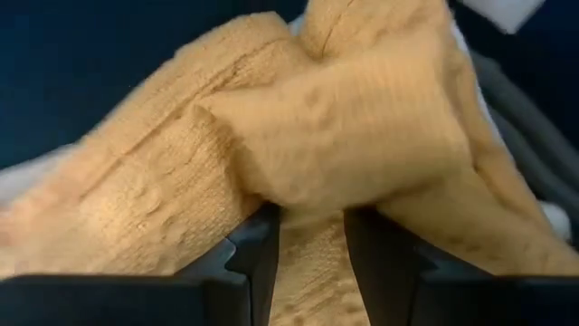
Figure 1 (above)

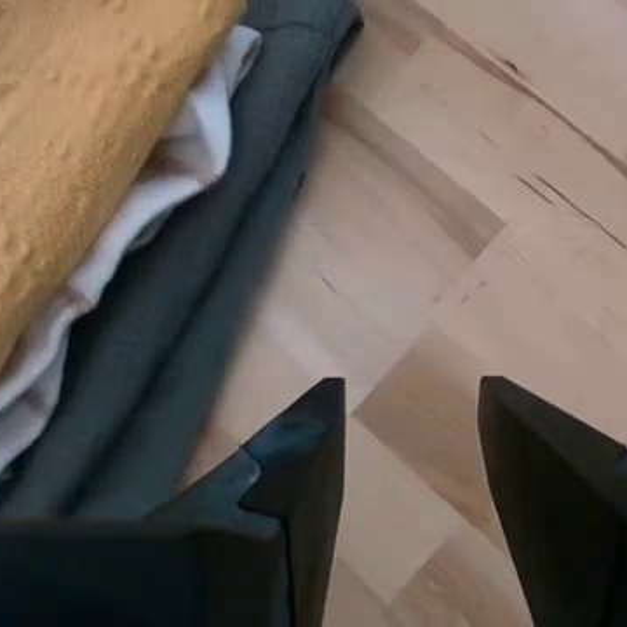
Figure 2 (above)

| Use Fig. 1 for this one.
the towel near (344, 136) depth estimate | 8.4 centimeters |
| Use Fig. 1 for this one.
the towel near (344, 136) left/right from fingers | right 0.5 centimeters |
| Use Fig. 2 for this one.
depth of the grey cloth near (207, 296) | 20.2 centimeters |
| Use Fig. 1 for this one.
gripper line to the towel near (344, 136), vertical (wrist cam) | up 3.4 centimeters |
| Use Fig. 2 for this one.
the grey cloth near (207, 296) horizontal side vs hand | left |
